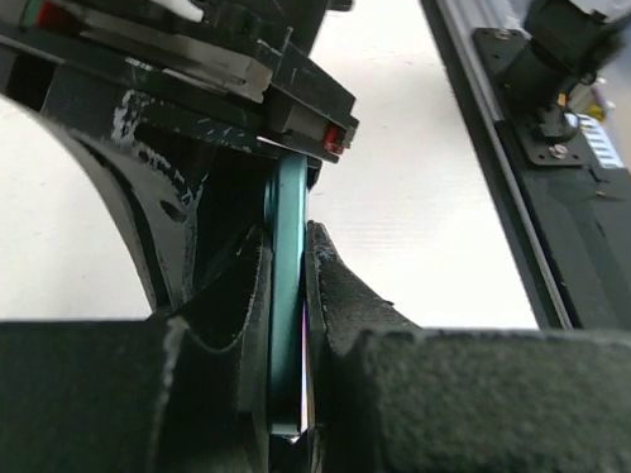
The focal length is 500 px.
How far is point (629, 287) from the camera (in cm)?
44.1
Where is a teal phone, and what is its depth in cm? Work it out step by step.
Pixel: (287, 309)
Opposite edges: (282, 434), (291, 155)
Apparent size = sqrt((291 - 282)**2 + (434 - 155)**2) = 279 px
Actual size ~ 6.7 cm
Distance = focal length * actual size / apparent size = 500 * 6.7 / 279 = 12.0 cm
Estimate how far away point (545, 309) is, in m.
0.42
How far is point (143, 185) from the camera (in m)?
0.12
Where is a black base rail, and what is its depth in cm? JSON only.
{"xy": [596, 195], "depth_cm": 49.2}
